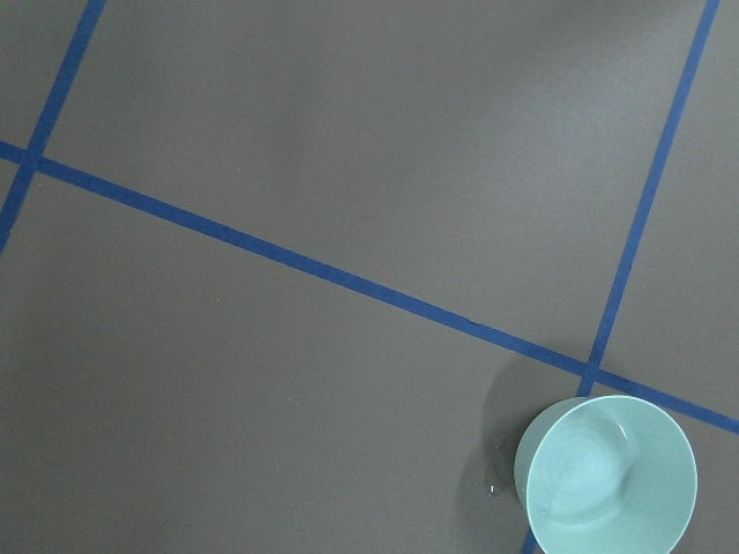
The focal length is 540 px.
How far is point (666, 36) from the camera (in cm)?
39.4
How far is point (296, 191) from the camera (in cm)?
35.8
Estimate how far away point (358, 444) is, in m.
0.361
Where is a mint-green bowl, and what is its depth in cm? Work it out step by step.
Location: (605, 476)
Edge pixels: (513, 474), (698, 474)
Size in the image = 698 - 513 = 185 px
Actual size ≈ 13.3 cm
Distance from the camera = focal length · actual size / size in the image = 540 · 13.3 / 185 = 38.8 cm
